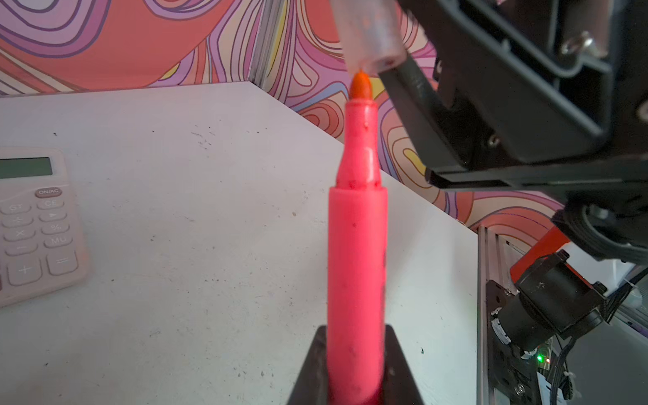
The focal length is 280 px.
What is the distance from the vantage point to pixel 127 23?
507 mm

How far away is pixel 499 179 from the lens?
101 mm

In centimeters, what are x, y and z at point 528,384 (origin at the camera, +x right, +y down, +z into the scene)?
(27.1, 22.4, 35.5)

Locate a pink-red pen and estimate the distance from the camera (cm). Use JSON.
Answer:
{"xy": [357, 252], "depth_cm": 6.6}

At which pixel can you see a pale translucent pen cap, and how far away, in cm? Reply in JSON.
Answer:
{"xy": [364, 23], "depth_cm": 6.5}

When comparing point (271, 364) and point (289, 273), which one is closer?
point (271, 364)

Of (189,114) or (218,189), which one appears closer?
(218,189)

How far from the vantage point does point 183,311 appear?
290 mm

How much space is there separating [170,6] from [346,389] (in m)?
0.69

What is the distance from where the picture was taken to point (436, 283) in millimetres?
449

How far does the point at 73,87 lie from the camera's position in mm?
498

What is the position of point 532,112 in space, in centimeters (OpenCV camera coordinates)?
(5.3, -2.1, 6.4)

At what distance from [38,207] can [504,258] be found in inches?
29.19

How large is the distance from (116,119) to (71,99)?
0.06m

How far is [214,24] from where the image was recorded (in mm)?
638

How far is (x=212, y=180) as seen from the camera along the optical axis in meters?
0.44

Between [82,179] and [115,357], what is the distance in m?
0.21

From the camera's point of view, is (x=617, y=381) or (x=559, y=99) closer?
(x=559, y=99)

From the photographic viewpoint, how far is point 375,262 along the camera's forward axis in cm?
6.7
